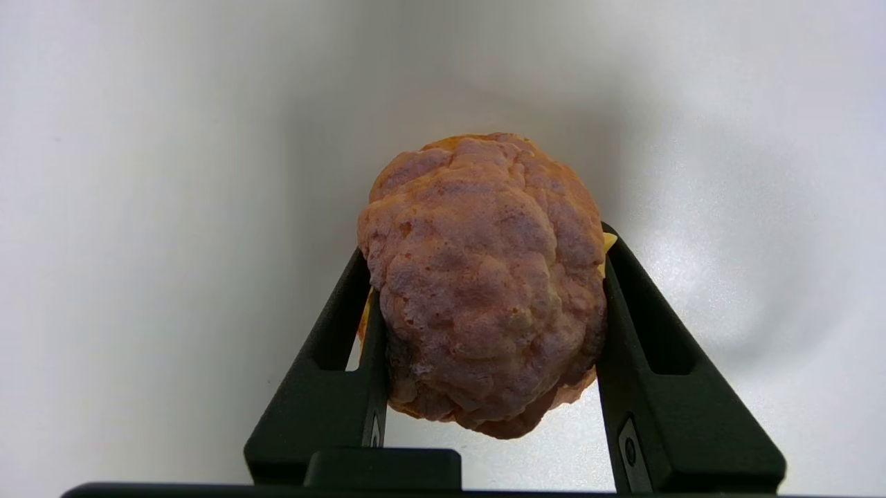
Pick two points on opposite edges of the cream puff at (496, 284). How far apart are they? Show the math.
Physical size ≈ 5.5 cm
Endpoints: (380, 307), (602, 264)
Size in pixels = √((602 − 380)² + (307 − 264)²) = 226 px
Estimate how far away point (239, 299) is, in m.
0.150
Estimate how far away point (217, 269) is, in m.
0.148
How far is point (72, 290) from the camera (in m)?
0.148
